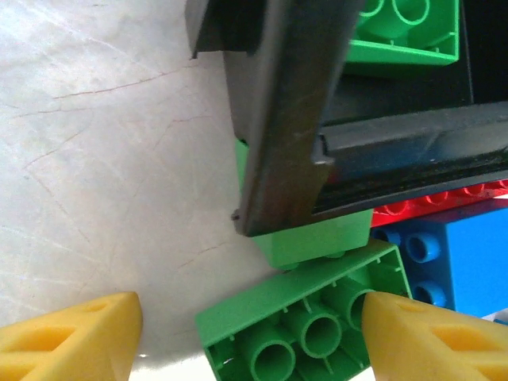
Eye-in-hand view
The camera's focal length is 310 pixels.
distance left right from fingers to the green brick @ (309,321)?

Looks like 1.6 cm right.

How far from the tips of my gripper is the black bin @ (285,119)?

6.6 cm.

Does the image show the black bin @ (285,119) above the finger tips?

Yes.

